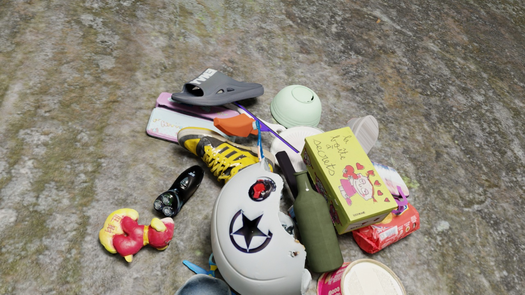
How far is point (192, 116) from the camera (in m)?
0.916
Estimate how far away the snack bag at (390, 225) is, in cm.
87.7
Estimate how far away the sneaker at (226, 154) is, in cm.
85.1
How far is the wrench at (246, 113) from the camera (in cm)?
102.9
